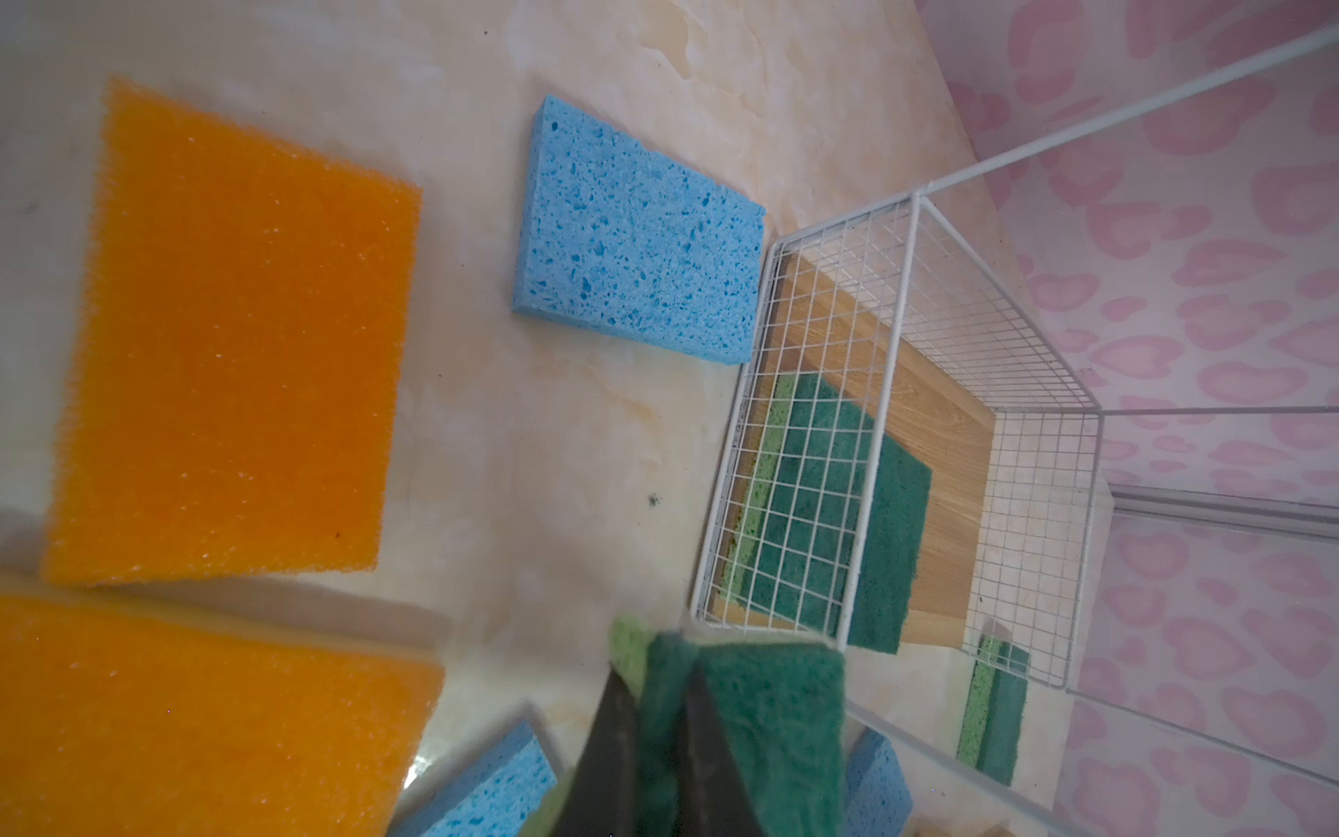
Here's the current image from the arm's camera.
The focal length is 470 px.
Moving the center of a region of interest from the blue sponge located at (x=639, y=259) over to the orange sponge located at (x=225, y=434), is the horizontal move to the left or right?
1: right
2: left
2

Suppose the frame gets spun around a half turn. Would the blue sponge located at (x=639, y=259) then be to the right or left of the orange sponge located at (x=225, y=434)?
1: left
2: right
1

Tearing strips off a print of this image starting at its bottom, which of the blue sponge located at (x=639, y=259) or the orange sponge located at (x=225, y=434) is torn away first?
1: the blue sponge
2: the orange sponge
2

With view-space z negative in front of the camera, would the blue sponge located at (x=639, y=259) or the orange sponge located at (x=225, y=434) have a z of smaller magnitude? Choose the orange sponge located at (x=225, y=434) or the blue sponge located at (x=639, y=259).
1: the orange sponge
2: the blue sponge
1

